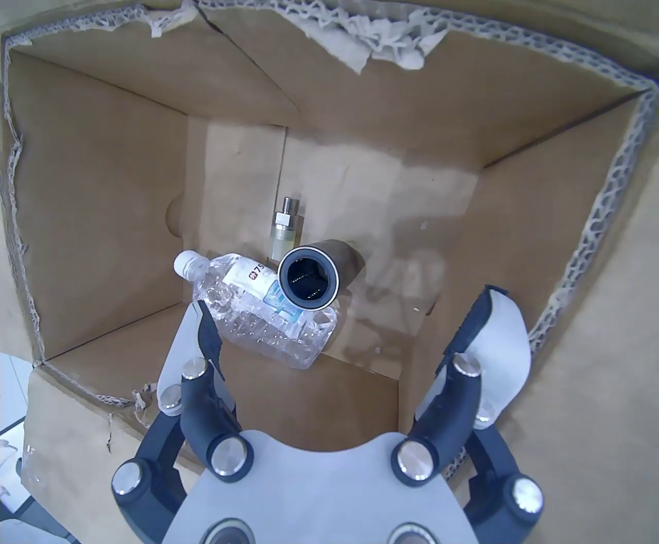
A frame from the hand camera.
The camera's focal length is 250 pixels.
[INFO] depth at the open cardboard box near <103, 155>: 7.8 in
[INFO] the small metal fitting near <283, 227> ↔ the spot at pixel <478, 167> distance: 7.1 in
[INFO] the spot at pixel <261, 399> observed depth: 8.5 in
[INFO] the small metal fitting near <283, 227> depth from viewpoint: 9.5 in
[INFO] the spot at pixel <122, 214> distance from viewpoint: 9.0 in
